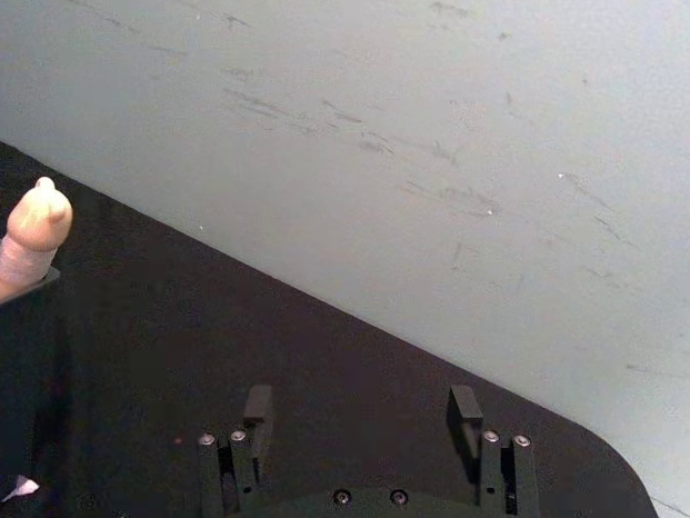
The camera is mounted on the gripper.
> Measured from the camera, is point [458, 56] farther than the spoon located at [32, 232]?
yes
> How much is the distance from the spoon located at [32, 232] to point [520, 23]?
Taking depth into account, the spoon located at [32, 232] and point [520, 23] are 344 millimetres apart.
> how far between point [639, 112] and point [369, 406]
A string stretched from point [639, 112] to point [369, 406] would measure 304 millimetres.
